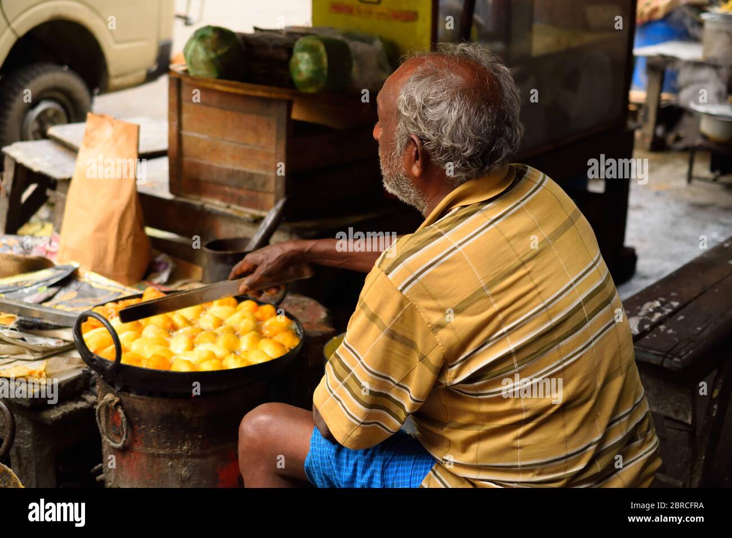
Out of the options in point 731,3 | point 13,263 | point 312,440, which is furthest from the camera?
point 731,3

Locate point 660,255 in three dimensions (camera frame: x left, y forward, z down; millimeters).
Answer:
(-2530, 6957, -114)

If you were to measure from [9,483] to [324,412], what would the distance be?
1015mm

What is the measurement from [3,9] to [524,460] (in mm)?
5834

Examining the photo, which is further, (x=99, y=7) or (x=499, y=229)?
(x=99, y=7)

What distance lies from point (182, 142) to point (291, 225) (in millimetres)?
936

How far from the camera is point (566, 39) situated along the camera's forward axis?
5.68 metres

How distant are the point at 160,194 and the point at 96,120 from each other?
0.56 meters

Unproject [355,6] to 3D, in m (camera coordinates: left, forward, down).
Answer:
(0.06, 5.04, -1.63)

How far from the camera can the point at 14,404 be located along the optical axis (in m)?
3.31

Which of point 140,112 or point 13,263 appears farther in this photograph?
point 140,112

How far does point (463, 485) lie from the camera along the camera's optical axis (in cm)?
217

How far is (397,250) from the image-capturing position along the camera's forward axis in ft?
6.72

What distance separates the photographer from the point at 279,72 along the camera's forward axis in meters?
4.48

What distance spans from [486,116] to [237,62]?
262cm

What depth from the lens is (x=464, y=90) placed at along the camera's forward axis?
6.68 feet

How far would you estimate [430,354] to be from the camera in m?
2.01

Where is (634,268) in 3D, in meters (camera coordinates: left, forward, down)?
(-2.20, 6.62, -0.01)

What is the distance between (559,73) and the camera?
5.70 m

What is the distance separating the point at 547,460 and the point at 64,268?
288cm

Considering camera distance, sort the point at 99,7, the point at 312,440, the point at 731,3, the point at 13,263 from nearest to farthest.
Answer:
the point at 312,440 < the point at 13,263 < the point at 99,7 < the point at 731,3
